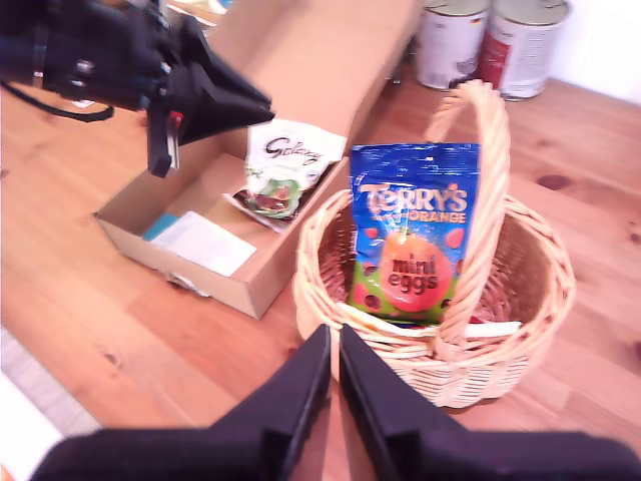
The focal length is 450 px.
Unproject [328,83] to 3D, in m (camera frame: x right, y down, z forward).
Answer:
(0.001, -0.197, 0.561)

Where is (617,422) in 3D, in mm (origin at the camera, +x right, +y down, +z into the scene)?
(249, 154, 390)

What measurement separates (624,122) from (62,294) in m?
0.749

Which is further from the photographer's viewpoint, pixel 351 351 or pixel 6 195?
pixel 6 195

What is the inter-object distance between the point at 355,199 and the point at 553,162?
36.3cm

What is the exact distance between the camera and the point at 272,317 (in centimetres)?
46.9

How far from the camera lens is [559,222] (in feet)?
1.733

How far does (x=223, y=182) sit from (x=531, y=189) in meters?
0.387

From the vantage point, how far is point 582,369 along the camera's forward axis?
1.380ft

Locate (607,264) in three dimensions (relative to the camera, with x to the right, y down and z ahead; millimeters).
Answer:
(301, 23, 490)

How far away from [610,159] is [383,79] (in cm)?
31.5

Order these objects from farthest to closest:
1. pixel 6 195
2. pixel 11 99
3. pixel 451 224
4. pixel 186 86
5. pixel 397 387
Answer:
1. pixel 11 99
2. pixel 6 195
3. pixel 451 224
4. pixel 186 86
5. pixel 397 387

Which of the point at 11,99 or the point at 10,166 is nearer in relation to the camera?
the point at 10,166

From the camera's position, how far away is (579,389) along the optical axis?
409 millimetres

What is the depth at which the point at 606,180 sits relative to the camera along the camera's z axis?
0.566 m

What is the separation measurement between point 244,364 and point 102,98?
0.265 m

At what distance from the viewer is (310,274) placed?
0.352 m

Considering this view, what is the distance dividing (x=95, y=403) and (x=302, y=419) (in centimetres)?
41.7

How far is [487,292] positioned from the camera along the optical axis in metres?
0.457

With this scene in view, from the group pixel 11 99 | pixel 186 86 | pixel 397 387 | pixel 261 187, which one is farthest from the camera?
pixel 11 99

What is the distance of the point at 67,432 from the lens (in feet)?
1.333

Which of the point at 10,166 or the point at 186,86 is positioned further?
the point at 10,166

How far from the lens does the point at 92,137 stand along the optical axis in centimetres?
66.2
